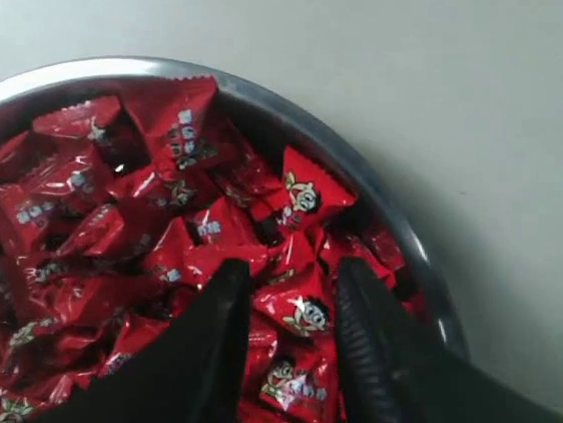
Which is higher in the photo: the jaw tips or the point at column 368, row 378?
The jaw tips.
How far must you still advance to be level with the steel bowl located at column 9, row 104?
Approx. 7 centimeters.
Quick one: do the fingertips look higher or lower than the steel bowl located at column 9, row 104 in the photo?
Lower.
